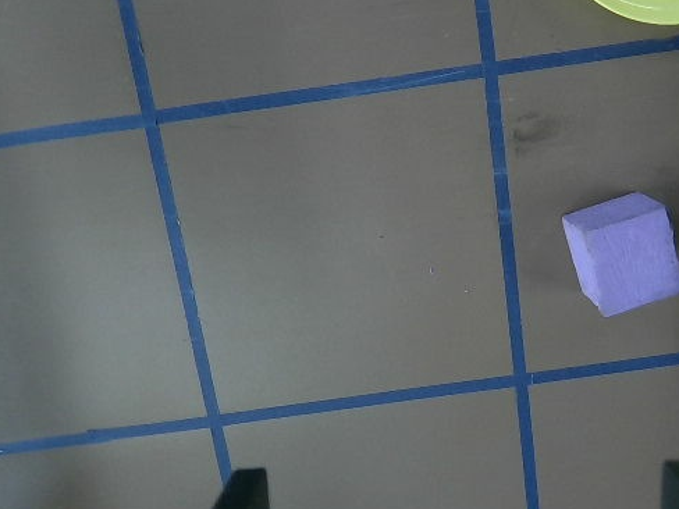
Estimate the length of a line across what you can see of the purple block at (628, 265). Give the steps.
Real size ≈ 8.0 cm
Edges: (609, 200), (641, 305)
Size in the image = √((641 − 609)² + (305 − 200)²) = 110 px
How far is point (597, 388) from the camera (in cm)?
51.2
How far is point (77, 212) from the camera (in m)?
0.472
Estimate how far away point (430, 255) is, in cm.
48.4
